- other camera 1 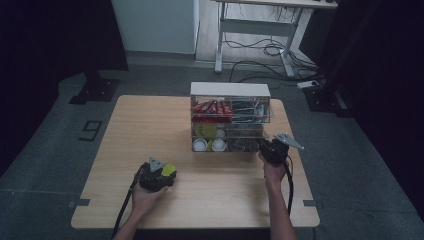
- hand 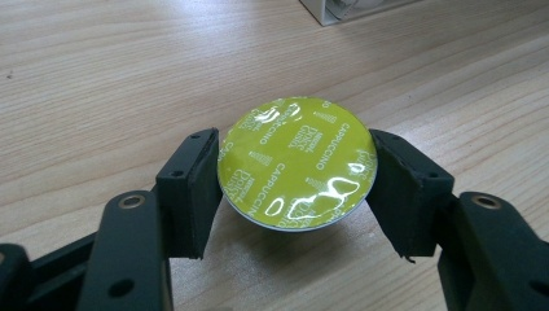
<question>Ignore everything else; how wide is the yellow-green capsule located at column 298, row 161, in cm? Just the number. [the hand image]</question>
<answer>5.0</answer>
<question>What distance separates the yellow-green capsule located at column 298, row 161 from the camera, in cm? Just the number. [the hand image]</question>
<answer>8.8</answer>
